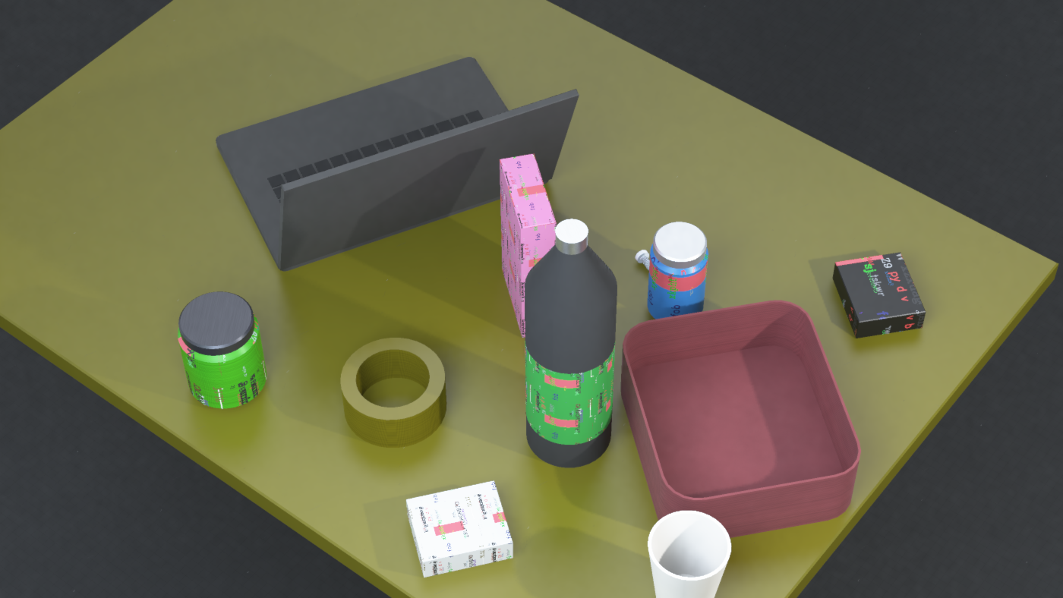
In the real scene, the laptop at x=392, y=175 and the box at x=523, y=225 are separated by seventeen centimetres, point to point.
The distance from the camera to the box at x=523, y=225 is two hundred four centimetres.
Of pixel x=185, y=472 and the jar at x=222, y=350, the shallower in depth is the jar at x=222, y=350.
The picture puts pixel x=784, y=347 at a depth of two hundred sixteen centimetres.
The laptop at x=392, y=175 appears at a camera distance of two hundred twelve centimetres.
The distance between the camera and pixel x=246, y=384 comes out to two hundred nine centimetres.
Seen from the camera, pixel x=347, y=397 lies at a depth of two hundred six centimetres.
